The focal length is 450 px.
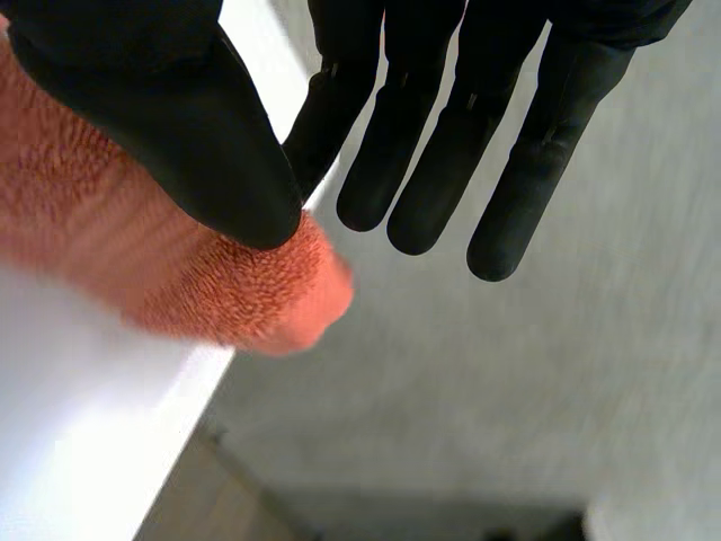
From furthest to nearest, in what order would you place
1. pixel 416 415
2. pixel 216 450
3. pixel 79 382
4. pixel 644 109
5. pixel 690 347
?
pixel 216 450
pixel 416 415
pixel 690 347
pixel 644 109
pixel 79 382

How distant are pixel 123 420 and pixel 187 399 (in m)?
0.041

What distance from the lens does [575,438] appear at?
0.928 meters

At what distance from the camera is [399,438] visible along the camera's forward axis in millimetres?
1025

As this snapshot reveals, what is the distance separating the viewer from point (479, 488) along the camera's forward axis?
3.531 ft

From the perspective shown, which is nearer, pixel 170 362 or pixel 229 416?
pixel 170 362

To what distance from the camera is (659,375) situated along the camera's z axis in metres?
0.799

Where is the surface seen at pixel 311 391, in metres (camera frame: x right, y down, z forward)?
(-0.100, 0.275, 0.980)

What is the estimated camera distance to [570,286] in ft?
2.388

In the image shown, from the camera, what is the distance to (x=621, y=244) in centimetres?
67.3

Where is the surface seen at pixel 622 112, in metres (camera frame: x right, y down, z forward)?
(0.346, -0.202, 0.573)

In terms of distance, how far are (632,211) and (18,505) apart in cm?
73.3

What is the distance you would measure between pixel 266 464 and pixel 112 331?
1095mm

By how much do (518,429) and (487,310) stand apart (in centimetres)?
33.2

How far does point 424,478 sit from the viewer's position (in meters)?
1.090

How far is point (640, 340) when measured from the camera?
2.505ft

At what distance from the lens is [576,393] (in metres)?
0.856

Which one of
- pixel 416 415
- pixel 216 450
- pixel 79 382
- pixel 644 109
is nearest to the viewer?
pixel 79 382

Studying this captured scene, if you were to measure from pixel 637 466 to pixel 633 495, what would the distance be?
0.109 m

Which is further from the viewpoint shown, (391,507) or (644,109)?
(391,507)

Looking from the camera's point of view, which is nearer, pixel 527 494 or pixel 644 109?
pixel 644 109

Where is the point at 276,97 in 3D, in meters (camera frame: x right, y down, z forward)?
(-0.087, -0.185, 0.483)

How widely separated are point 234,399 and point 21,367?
3.028 feet
